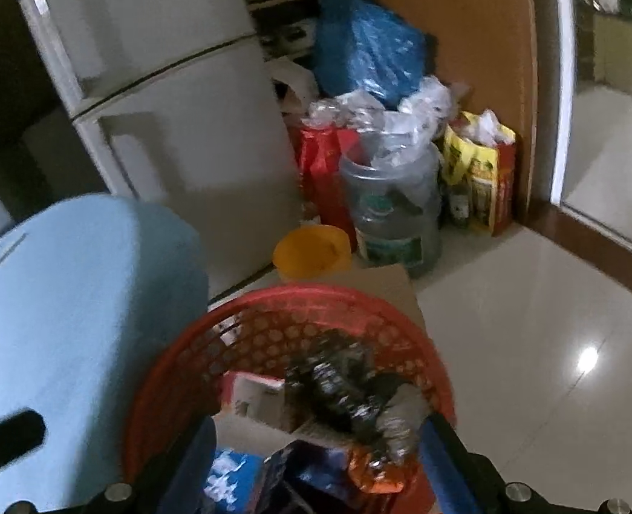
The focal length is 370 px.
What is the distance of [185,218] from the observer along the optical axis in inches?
38.58

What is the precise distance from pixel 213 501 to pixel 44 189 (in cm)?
148.1

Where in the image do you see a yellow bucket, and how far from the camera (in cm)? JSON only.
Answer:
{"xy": [311, 253], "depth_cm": 97.0}

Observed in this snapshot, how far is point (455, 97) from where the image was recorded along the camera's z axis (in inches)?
41.75

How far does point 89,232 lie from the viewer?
1.393ft

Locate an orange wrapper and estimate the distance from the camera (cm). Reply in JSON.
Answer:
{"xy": [380, 480], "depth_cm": 22.0}

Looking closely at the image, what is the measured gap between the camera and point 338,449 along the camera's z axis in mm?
229

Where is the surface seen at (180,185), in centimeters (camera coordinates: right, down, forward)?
(-35.4, -19.8, 92.9)

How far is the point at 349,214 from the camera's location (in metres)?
1.059

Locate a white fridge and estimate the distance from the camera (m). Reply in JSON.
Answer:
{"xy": [161, 74], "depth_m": 0.768}

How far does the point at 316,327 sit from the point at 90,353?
197mm

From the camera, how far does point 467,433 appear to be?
68.4cm

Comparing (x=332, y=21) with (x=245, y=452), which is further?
(x=332, y=21)

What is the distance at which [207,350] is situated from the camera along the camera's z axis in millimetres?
313

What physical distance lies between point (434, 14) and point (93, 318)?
3.986 ft

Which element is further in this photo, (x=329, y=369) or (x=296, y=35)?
(x=296, y=35)

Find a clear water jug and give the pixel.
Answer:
[395, 207]

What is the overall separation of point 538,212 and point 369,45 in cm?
81.5

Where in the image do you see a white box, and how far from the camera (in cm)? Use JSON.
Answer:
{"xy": [255, 398], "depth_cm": 25.4}

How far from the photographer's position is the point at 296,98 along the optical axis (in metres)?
1.110

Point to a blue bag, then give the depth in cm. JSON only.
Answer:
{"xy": [368, 50], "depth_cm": 108.5}

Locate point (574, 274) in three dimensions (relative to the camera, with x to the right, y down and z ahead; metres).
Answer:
(0.791, 0.020, 0.941)

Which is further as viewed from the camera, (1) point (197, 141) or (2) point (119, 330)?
(1) point (197, 141)
